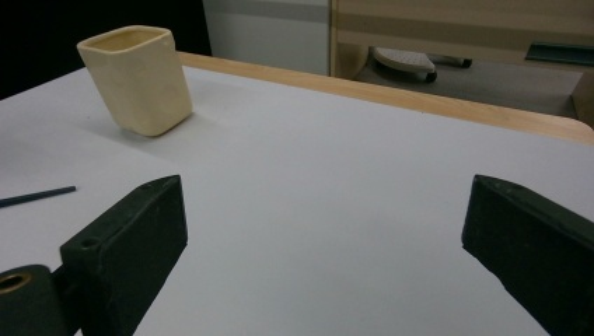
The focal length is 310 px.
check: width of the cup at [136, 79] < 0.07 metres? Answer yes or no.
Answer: no
